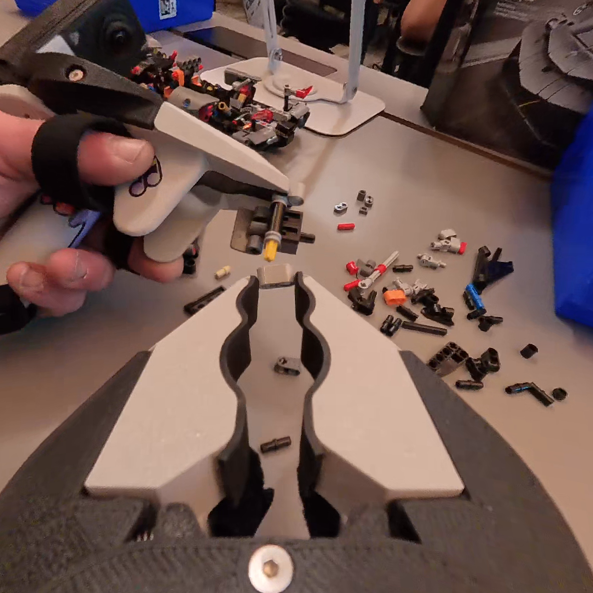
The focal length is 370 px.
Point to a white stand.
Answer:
(312, 96)

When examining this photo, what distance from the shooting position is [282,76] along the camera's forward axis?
529mm

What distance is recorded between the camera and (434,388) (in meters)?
0.084

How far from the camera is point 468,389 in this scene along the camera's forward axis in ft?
0.780

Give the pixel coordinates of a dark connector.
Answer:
(287,366)

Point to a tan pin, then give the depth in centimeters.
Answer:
(222,272), 26.3 centimeters

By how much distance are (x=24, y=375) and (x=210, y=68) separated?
1.664 feet

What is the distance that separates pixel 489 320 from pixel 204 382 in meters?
0.248

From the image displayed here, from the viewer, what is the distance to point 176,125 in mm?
161

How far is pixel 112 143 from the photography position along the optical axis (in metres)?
0.155

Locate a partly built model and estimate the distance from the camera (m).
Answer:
(240,101), 0.402 m

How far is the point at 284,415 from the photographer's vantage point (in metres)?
0.202

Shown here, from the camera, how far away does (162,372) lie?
0.275 ft

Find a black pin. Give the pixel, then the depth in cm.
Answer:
(274, 444), 18.5 cm

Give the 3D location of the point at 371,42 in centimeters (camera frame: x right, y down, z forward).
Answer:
(49.7, -173.4, 267.7)

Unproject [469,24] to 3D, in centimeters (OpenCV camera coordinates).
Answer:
(19.8, -31.4, 46.1)

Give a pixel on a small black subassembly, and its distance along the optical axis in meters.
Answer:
(276,228), 0.168 meters

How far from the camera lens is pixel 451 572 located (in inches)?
1.92

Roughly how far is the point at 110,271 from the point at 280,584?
0.578 feet
